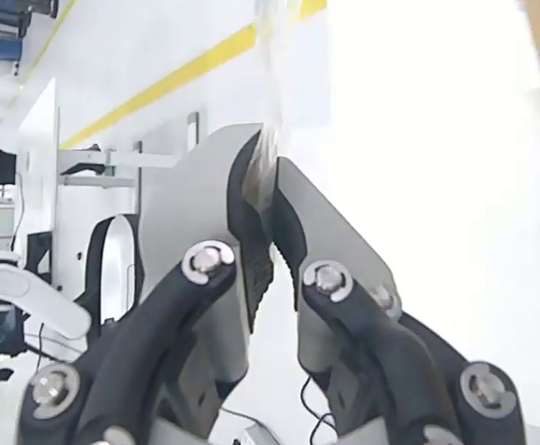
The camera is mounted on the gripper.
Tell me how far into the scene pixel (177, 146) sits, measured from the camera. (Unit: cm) That's 220.6 centimeters.
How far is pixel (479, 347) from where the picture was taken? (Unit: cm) Roughly 38.8 centimeters from the viewpoint.
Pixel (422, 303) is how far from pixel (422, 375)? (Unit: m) Best guess: 0.379 meters.
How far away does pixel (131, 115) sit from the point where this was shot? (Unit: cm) It's 271.1 centimeters away.
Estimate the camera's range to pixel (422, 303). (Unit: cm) I'd estimate 43.1 centimeters.
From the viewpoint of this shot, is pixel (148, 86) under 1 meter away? Nope
